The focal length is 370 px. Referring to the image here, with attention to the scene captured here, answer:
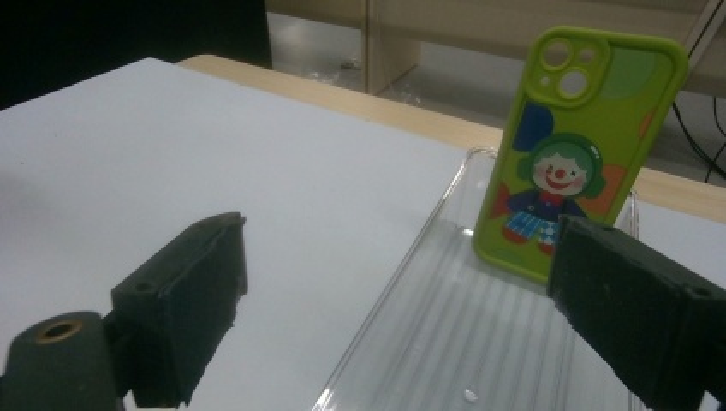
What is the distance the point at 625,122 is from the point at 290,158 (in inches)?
10.86

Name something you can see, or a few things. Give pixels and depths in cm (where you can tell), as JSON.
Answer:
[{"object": "clear tray", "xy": [444, 341]}, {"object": "clown-printed green phone case", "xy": [586, 146], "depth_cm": 21.2}]

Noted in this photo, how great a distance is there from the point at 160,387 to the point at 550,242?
0.234 meters

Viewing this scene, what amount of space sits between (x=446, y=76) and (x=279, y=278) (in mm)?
2100

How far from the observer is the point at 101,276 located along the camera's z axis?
263mm

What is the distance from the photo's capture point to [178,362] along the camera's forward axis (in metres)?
0.065

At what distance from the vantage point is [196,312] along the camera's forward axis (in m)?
0.071

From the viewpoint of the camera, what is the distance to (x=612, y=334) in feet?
0.251

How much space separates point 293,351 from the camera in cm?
22.3

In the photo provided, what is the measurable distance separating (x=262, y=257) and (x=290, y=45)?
251.3 centimetres

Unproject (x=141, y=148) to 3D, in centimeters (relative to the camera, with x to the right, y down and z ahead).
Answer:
(-23.1, -6.2, 38.6)

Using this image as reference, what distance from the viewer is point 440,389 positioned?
20.5 centimetres

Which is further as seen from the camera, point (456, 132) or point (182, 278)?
point (456, 132)

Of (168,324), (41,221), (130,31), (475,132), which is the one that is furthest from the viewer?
(130,31)

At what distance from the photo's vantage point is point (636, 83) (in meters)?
0.193

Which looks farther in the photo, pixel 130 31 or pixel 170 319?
pixel 130 31

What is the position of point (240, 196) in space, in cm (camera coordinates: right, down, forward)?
(-10.8, -1.0, 32.9)

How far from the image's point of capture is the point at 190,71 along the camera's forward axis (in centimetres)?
54.0
